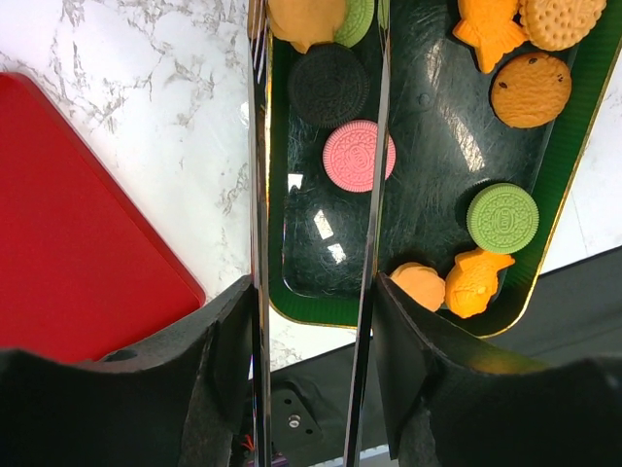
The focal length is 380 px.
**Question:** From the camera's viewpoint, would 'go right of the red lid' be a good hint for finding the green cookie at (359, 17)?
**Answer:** yes

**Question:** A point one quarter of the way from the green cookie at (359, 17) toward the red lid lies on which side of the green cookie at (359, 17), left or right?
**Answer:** left

